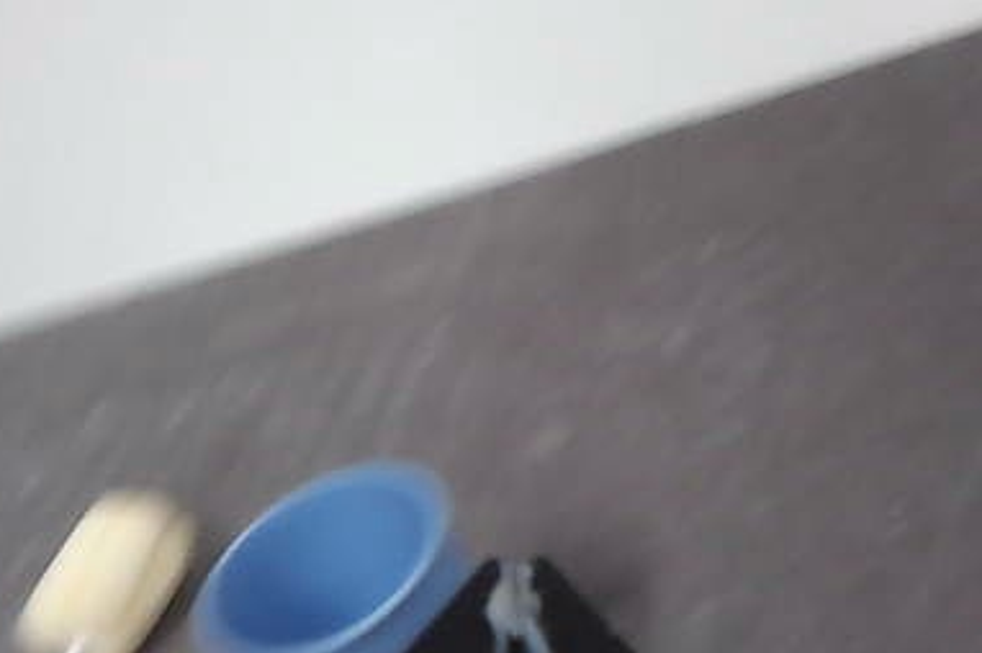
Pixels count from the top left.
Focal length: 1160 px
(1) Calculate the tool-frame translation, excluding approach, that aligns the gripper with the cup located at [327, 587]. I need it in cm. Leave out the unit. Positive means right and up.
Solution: [-6.3, -14.1]
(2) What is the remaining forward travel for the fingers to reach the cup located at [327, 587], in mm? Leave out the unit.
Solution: 224
